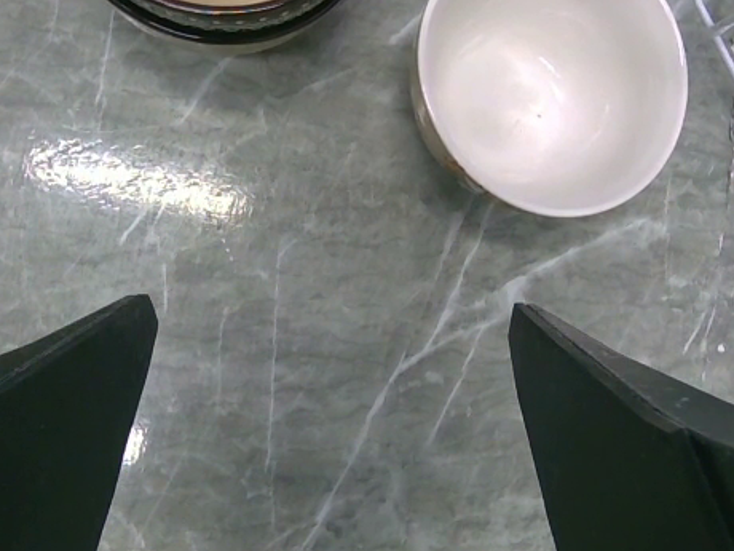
depth separation the point at (42, 527) to the white bowl seen at (549, 69) ... 185 mm
proximity winner the point at (669, 19) vs the point at (535, 91) ... the point at (669, 19)
direct distance the point at (42, 527)–the white bowl seen at (549, 69) ... 267 mm
foreground pick, the point at (31, 499) vs the point at (189, 95) ... the point at (31, 499)
the point at (155, 225) camera distance ... 260 mm
the point at (155, 225)–the point at (189, 95) distance ... 58 mm
